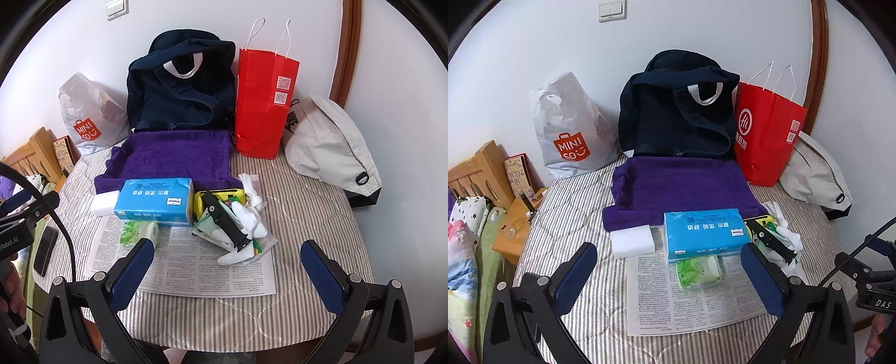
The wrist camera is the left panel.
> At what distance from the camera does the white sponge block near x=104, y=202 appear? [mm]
328 mm.
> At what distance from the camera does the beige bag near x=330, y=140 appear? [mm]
318 mm.
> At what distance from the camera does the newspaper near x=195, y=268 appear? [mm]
276 mm.
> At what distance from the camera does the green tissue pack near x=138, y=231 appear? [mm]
287 mm.
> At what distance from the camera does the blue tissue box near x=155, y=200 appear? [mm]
299 mm.
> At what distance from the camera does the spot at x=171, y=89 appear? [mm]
411 mm.
